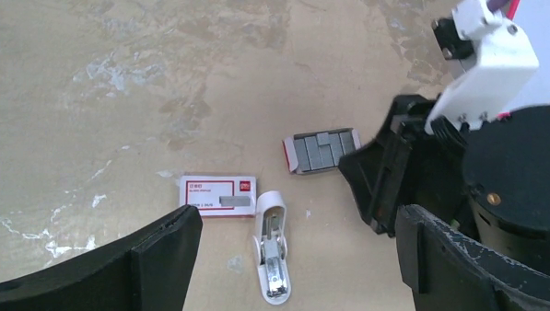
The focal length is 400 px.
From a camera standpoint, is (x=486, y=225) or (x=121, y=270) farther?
(x=486, y=225)

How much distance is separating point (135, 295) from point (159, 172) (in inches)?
11.48

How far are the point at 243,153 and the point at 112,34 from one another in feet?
0.564

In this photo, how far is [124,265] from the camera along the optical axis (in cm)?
9.5

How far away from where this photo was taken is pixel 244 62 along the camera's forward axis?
42.6 cm

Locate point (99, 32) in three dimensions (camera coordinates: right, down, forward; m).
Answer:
(-0.169, -0.119, 0.402)

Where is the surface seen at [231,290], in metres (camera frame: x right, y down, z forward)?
(-0.038, 0.123, 0.370)

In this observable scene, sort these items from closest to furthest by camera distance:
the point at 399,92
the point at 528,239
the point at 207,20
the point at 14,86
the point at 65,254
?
1. the point at 528,239
2. the point at 65,254
3. the point at 14,86
4. the point at 207,20
5. the point at 399,92

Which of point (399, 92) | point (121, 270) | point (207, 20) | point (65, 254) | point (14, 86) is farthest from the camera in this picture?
point (399, 92)

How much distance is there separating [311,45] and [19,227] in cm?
32.5

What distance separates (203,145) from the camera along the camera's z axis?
0.396 metres

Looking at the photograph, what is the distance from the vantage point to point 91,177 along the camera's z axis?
0.370 m

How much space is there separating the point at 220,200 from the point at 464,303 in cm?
30.2

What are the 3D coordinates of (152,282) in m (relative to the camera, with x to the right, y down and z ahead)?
(-0.032, 0.033, 0.109)

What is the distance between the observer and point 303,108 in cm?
42.7

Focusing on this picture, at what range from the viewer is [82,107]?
15.05 inches

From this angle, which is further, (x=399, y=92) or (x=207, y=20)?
(x=399, y=92)

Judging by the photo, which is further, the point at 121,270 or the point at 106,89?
the point at 106,89

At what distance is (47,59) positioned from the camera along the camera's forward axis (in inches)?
15.21

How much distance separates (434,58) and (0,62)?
457 millimetres

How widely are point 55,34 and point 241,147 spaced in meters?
0.202

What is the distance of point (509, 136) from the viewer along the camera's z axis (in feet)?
0.463

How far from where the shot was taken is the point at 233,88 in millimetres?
416
